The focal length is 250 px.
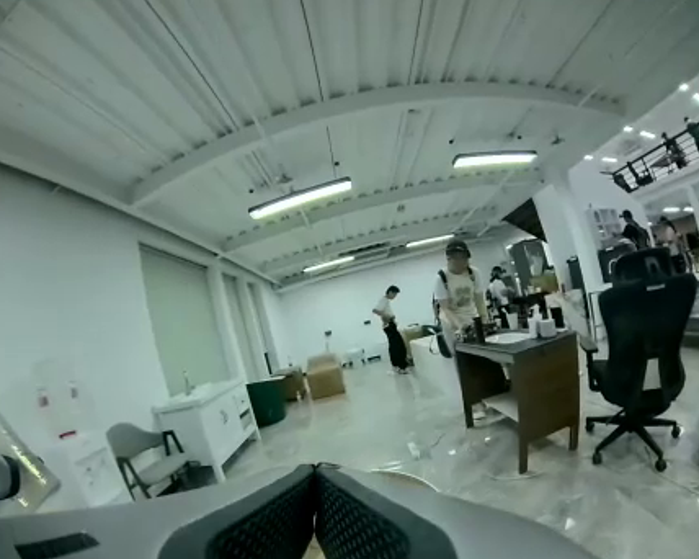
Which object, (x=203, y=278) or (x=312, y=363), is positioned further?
(x=312, y=363)

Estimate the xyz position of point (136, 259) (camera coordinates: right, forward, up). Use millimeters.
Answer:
(-2133, 2020, 319)

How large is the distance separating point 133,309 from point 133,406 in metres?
0.896

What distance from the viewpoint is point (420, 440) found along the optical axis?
176.3 centimetres

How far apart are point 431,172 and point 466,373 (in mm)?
2985

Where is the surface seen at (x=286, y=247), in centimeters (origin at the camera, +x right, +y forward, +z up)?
(-122.0, 482.2, 65.1)

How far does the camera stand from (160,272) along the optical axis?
8.286 feet

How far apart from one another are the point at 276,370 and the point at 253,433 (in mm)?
2121

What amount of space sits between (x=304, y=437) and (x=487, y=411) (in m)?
1.913

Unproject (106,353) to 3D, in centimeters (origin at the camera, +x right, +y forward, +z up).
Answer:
(-189.3, 133.4, -48.0)

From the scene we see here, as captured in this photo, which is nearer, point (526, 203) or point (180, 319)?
point (180, 319)

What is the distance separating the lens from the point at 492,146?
319.6cm

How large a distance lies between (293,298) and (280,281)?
458mm

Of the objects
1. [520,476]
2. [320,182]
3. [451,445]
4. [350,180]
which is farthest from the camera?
[320,182]

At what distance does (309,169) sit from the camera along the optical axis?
2.871 meters

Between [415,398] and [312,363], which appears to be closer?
[415,398]

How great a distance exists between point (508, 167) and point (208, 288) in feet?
17.419

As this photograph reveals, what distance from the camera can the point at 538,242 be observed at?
5255 millimetres

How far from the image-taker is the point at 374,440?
6.403 ft

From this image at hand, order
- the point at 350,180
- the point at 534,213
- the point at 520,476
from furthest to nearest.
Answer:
the point at 534,213, the point at 350,180, the point at 520,476

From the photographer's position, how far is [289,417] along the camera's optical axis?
9.965 ft

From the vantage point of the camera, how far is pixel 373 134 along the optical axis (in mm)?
2592

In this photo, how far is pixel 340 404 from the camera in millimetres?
3227
